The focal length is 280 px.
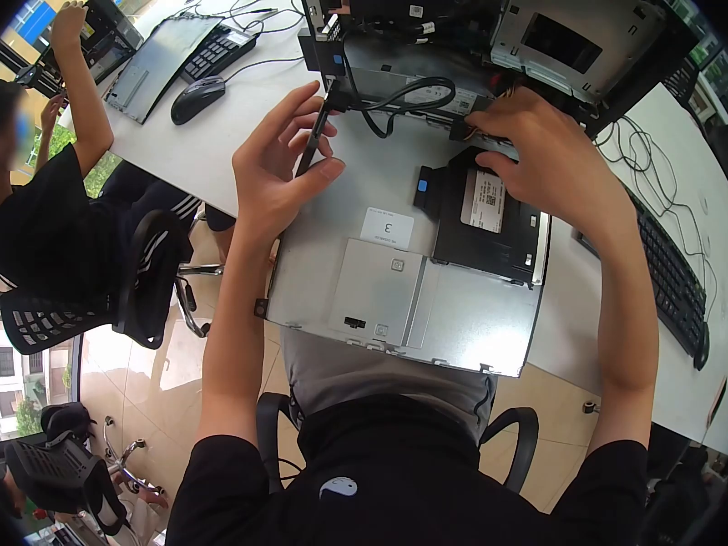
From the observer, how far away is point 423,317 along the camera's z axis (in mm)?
267

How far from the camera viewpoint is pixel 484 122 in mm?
196

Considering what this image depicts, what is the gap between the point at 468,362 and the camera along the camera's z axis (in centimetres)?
26.8

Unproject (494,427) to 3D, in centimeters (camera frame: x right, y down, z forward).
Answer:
(32.3, 38.1, 55.8)

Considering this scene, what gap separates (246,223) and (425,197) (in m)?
0.176

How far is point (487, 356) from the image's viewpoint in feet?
0.878

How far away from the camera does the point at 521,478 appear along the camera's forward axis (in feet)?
1.277

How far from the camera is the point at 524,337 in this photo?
267 millimetres

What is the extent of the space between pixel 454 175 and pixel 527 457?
1.796 ft

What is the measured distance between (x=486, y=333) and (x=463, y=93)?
0.846 feet

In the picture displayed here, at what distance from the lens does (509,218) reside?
25.7 cm

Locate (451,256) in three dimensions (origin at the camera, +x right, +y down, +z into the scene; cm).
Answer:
(8.3, -1.6, 25.8)

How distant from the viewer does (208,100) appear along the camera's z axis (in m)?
0.323

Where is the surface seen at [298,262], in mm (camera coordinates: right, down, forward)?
(-68, -11, 287)

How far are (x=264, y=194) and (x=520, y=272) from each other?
25.2 centimetres

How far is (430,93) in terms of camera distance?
0.252m
